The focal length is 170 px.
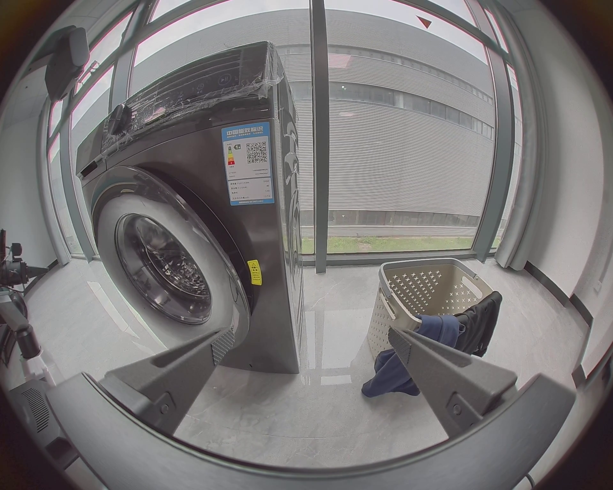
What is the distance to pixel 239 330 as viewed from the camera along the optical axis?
27.9 cm

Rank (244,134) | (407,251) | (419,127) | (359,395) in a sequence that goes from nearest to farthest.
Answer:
(244,134) → (359,395) → (419,127) → (407,251)

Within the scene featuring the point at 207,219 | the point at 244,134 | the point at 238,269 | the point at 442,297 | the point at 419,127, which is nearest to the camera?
the point at 244,134

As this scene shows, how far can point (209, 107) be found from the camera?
155 millimetres

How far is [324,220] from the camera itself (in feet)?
2.907

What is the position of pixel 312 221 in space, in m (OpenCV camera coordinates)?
(0.031, -0.138, 1.001)

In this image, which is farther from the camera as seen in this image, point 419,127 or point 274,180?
point 419,127

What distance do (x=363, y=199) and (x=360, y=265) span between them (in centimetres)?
44.2

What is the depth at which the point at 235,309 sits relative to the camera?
25.7 cm

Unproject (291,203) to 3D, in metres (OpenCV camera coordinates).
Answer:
(-0.031, -0.083, 0.332)

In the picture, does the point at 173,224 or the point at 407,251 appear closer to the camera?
the point at 173,224

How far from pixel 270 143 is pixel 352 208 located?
90.1 centimetres

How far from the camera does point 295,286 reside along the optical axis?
389 mm

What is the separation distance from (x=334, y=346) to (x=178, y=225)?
657mm

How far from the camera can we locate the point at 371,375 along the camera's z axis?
0.476 metres

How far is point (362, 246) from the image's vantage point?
1.140 m

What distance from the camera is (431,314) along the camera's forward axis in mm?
611

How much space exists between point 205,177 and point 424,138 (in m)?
1.197

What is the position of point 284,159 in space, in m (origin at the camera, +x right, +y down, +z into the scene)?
(-0.034, -0.129, 0.234)

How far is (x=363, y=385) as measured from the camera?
0.446 metres

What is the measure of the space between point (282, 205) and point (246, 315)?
0.618 feet

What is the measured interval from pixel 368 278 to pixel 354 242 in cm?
27.1

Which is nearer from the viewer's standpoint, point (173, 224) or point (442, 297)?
point (173, 224)
